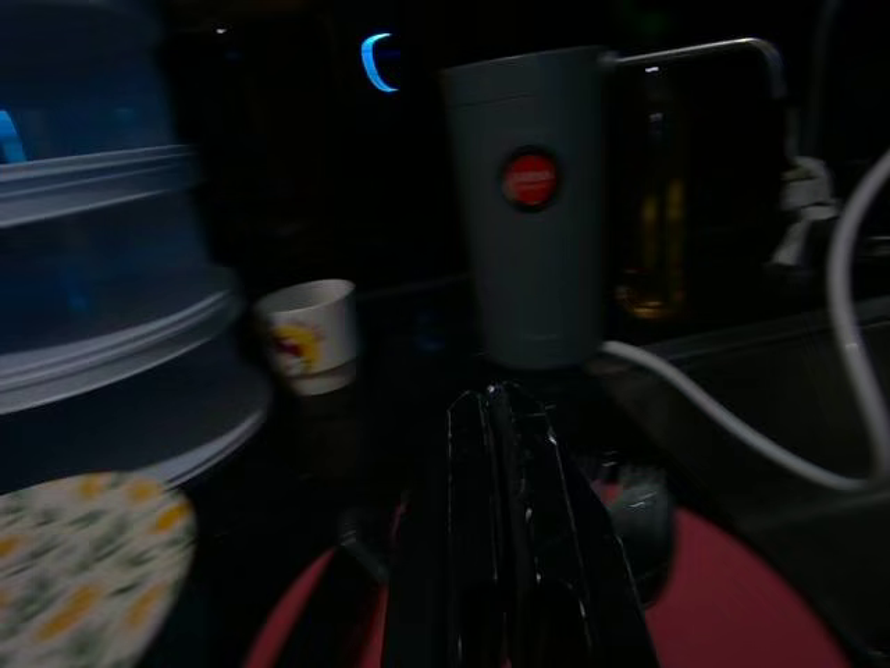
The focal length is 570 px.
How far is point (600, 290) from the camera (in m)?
0.466
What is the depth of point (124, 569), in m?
0.229
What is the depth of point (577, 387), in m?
0.446
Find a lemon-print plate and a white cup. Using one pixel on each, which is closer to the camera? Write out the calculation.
Lemon-print plate: at (93, 546), depth: about 24.8 cm
White cup: at (308, 319), depth: about 45.7 cm
Compare the depths: 24.8 < 45.7
Closer to the camera: lemon-print plate
